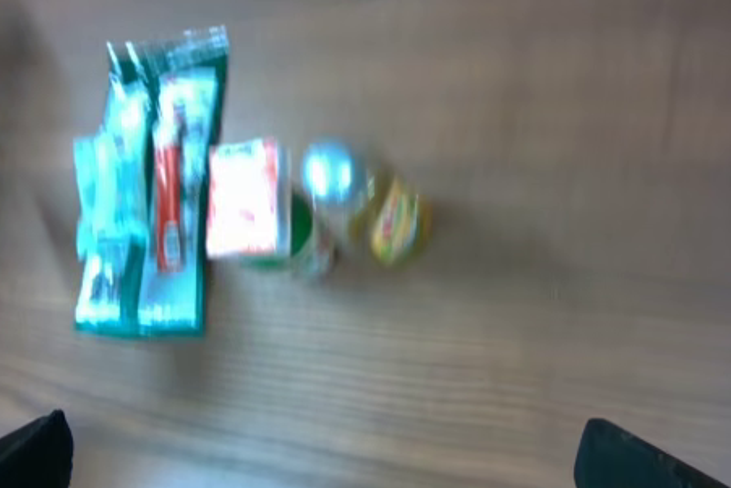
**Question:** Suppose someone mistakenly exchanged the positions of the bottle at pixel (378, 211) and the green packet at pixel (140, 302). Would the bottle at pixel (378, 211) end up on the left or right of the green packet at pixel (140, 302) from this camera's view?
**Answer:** left

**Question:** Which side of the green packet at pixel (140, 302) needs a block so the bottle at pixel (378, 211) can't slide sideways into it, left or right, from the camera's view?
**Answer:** right

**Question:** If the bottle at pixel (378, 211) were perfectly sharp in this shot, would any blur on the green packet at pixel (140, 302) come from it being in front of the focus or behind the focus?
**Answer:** behind the focus

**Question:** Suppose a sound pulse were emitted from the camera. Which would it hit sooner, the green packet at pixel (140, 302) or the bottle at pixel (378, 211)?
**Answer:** the bottle

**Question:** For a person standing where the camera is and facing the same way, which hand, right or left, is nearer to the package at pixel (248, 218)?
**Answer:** left

